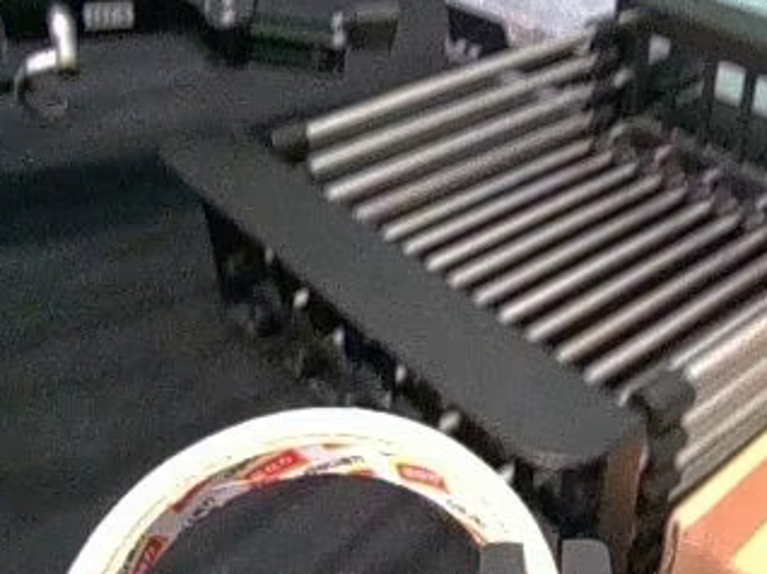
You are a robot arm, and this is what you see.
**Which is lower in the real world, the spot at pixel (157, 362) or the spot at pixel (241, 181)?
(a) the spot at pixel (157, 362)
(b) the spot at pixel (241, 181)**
(a) the spot at pixel (157, 362)

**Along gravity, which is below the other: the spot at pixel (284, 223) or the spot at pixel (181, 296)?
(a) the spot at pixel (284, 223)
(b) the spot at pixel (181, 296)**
(b) the spot at pixel (181, 296)

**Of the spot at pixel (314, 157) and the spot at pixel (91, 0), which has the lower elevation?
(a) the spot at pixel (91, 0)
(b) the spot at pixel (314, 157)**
(b) the spot at pixel (314, 157)

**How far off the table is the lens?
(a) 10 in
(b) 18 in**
(a) 10 in

